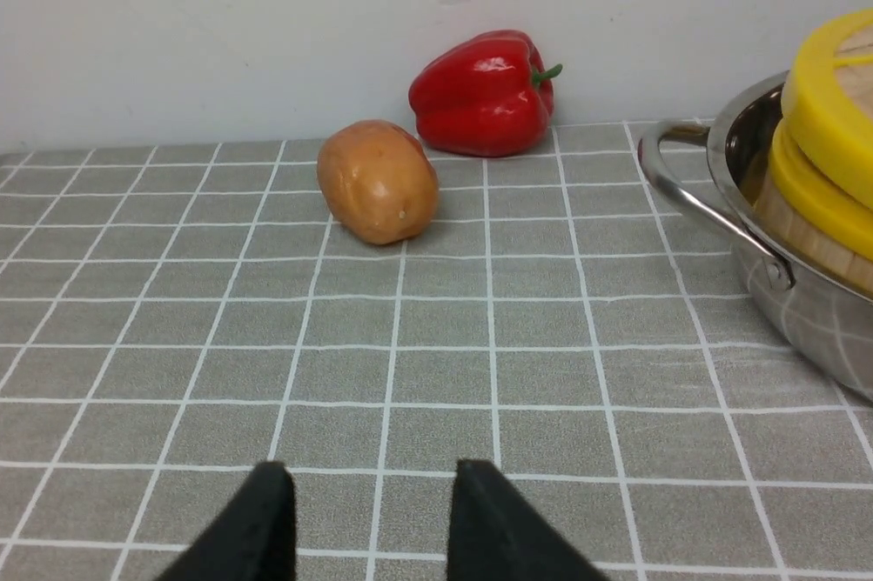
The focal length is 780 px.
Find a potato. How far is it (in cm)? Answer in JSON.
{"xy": [379, 182], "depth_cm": 41.1}
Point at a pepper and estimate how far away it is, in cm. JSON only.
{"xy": [482, 91], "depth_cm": 48.2}
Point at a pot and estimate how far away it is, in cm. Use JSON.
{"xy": [795, 321], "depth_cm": 32.4}
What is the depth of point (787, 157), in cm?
31.4
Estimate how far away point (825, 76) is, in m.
0.309
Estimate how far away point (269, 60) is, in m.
0.534
